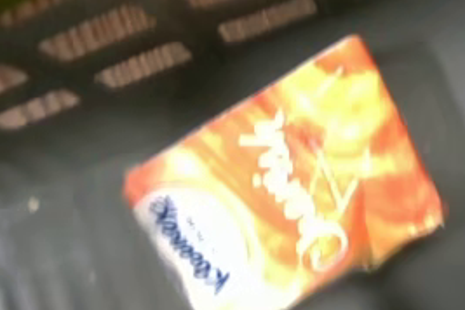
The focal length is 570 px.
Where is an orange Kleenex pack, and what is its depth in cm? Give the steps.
Pixel: (289, 195)
Edges: (235, 107), (338, 275)
Size in the image = √((338 - 235)² + (275 - 107)²) = 197 px
Physical size ≈ 5.1 cm
Depth = focal length × physical size / size in the image = 570 × 5.1 / 197 = 14.8 cm
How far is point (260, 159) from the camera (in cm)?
14.8
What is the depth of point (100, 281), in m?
0.19
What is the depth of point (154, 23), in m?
0.14
